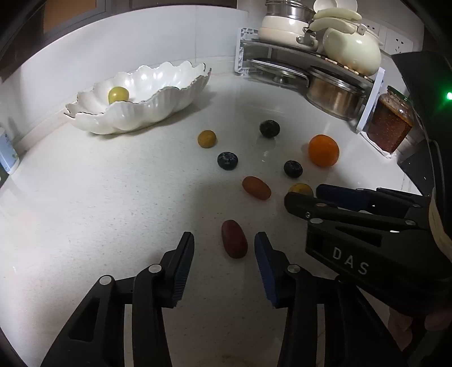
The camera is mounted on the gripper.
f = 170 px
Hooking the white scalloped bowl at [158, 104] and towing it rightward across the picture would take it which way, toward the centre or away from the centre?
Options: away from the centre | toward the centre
toward the centre

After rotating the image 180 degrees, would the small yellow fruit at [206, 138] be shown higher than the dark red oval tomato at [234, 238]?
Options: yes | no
no

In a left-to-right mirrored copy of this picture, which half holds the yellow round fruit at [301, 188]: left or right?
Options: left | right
left

